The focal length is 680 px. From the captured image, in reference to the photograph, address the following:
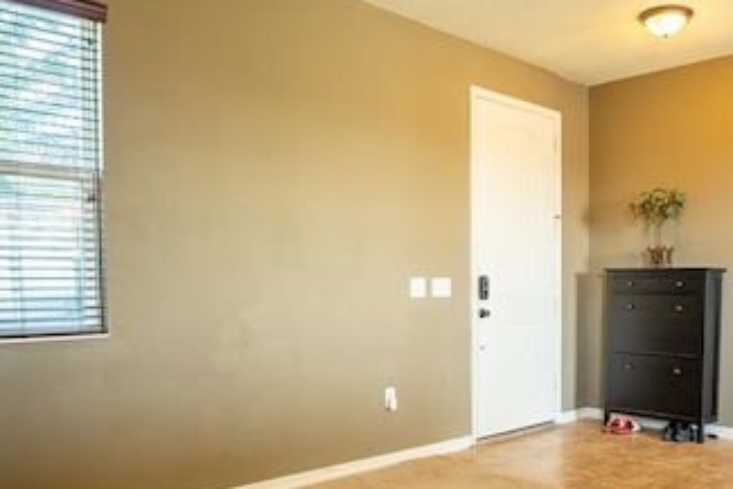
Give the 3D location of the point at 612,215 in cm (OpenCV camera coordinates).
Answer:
(202, -24, 539)

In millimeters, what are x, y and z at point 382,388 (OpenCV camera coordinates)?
(109, 885, 4097)

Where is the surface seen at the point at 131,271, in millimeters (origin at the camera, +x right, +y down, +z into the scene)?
(-1034, 142, 3286)

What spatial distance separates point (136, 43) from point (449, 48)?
2037 mm

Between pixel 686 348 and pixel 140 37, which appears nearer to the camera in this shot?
pixel 140 37

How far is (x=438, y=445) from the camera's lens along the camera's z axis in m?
4.34

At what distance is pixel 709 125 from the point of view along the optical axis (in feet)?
15.7

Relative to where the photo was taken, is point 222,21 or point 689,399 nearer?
point 222,21

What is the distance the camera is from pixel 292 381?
372 centimetres

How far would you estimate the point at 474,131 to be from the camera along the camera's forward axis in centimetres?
473

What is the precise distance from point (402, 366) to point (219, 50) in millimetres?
2010

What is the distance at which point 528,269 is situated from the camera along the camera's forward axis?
5.04 metres

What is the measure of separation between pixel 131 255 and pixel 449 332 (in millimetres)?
2053

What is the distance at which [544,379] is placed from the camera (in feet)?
16.8

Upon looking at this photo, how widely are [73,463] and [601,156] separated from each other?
4345 mm

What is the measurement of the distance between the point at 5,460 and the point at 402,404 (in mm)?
2100

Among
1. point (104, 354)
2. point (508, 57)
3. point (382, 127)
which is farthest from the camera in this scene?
point (508, 57)

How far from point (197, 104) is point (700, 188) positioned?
3.52 meters

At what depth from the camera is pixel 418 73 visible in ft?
14.6

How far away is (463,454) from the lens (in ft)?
14.2

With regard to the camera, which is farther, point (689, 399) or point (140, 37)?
point (689, 399)

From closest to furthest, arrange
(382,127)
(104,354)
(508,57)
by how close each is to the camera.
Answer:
1. (104,354)
2. (382,127)
3. (508,57)

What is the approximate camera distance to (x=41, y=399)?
3024 mm
